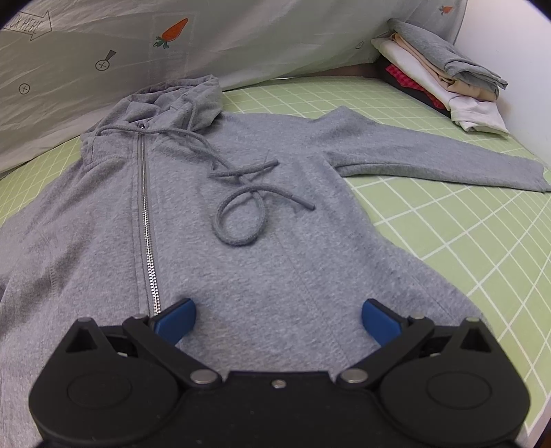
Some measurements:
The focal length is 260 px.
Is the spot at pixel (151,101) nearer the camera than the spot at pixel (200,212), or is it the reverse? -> That would be the spot at pixel (200,212).
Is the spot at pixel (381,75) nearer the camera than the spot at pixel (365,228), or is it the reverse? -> That would be the spot at pixel (365,228).
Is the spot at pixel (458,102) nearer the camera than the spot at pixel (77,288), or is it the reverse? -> That would be the spot at pixel (77,288).
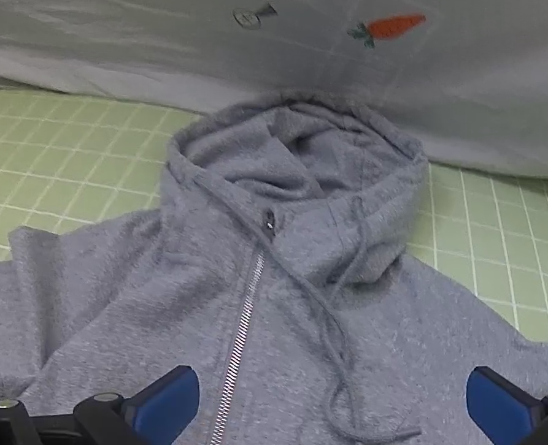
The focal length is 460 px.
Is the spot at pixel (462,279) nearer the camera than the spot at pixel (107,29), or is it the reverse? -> That would be the spot at pixel (462,279).
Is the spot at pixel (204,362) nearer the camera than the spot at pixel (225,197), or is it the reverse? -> That would be the spot at pixel (204,362).
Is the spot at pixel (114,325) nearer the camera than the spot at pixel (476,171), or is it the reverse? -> That would be the spot at pixel (114,325).
